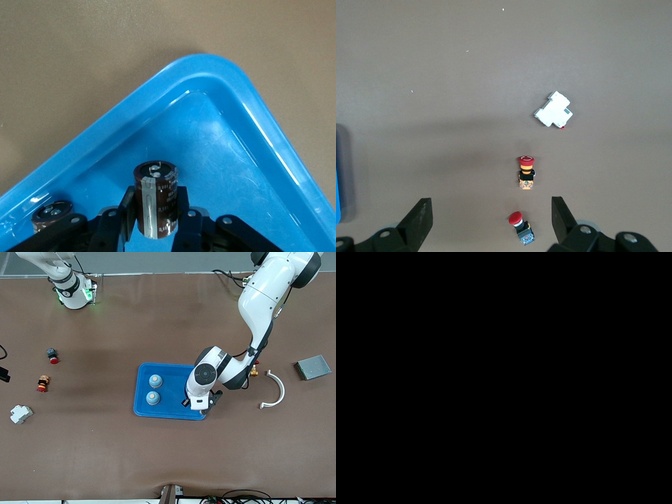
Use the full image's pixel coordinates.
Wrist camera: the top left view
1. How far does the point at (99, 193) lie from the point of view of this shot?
around 175 mm
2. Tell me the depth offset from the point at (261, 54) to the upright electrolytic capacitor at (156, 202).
around -21 mm
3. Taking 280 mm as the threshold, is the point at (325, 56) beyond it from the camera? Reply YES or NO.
NO
